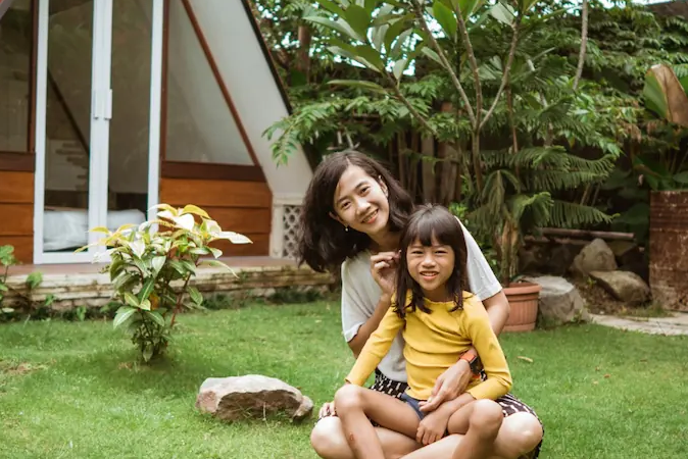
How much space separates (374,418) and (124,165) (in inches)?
187

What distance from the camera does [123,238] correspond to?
3.93m

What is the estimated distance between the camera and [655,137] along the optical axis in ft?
24.9

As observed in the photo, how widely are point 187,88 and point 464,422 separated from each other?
528cm

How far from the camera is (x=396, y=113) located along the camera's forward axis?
661 centimetres

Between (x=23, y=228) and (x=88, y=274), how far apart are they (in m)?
0.70

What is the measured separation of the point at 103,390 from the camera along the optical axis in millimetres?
3728

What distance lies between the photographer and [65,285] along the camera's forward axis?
548 cm

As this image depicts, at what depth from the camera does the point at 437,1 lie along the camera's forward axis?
16.1ft

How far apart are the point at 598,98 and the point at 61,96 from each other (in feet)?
14.2

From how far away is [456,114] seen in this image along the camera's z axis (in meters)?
6.30

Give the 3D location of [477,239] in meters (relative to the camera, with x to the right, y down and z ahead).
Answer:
(0.87, 0.06, 5.55)

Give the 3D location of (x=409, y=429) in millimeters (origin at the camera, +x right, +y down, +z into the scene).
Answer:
(197, 604, 2534)

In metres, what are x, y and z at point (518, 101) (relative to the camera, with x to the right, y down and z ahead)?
(1.20, -0.89, 5.88)

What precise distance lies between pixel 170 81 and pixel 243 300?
200 cm

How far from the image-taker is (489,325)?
244 cm

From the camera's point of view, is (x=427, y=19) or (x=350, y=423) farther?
(x=427, y=19)

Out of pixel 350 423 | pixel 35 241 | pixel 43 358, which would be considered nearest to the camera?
pixel 350 423

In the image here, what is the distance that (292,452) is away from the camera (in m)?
3.01

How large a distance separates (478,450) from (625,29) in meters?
7.39

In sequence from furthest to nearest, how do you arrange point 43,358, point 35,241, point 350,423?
point 35,241 > point 43,358 > point 350,423

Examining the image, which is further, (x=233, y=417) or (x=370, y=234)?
(x=233, y=417)
